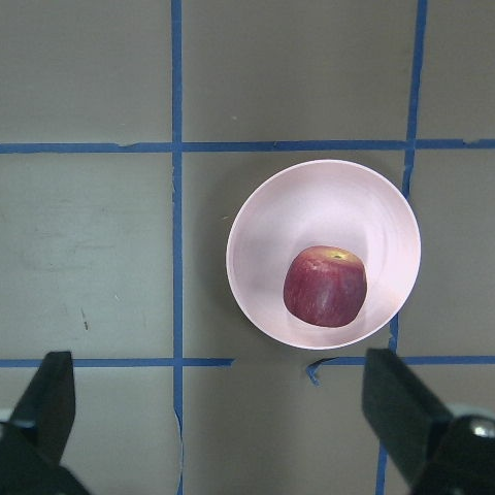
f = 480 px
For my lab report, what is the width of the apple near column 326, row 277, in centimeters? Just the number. 7
